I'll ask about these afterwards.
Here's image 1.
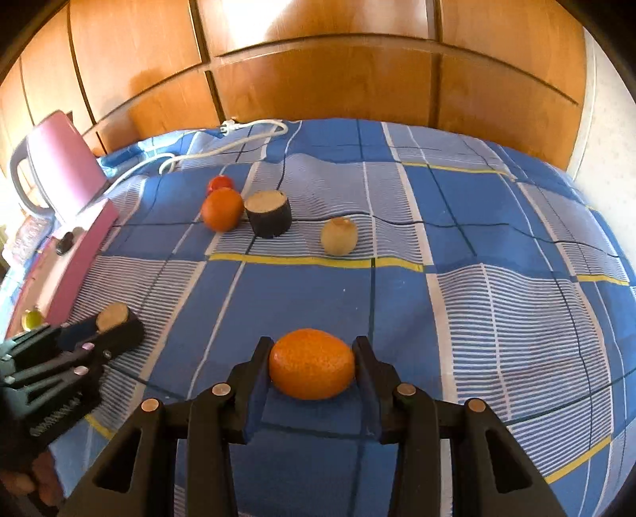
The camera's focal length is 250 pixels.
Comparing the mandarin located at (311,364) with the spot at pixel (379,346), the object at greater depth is the spot at pixel (379,346).
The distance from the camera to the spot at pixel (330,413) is 10.2 centimetres.
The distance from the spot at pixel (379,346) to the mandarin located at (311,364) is 4.7 centimetres.
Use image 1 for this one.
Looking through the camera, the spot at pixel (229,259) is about 17.9 centimetres away.
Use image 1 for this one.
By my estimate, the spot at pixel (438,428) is 5.4 centimetres from the camera.
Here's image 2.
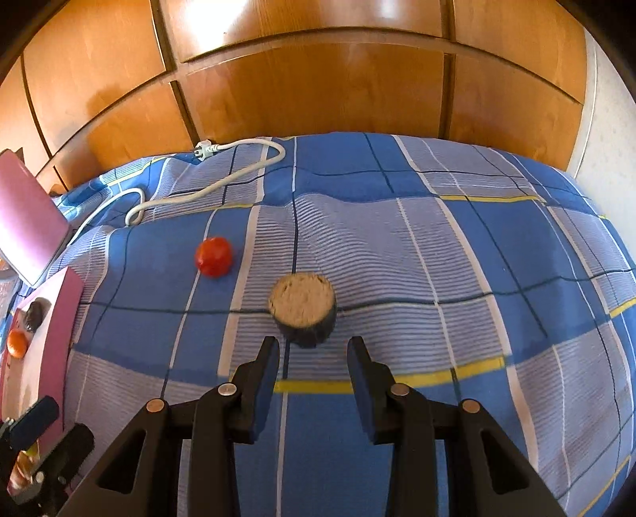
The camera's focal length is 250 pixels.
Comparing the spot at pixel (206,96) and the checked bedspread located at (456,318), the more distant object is the spot at pixel (206,96).
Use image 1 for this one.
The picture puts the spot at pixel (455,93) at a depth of 27.2 centimetres.
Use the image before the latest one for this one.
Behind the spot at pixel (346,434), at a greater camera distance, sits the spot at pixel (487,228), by 7.2 centimetres.
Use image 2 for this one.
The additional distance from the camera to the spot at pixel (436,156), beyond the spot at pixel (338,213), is 5.4 centimetres.
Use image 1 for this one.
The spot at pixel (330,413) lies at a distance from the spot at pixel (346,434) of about 1.3 centimetres.
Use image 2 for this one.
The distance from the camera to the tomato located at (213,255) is 15.9 centimetres.
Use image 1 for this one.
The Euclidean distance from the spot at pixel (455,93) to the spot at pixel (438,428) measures 46.5 centimetres.
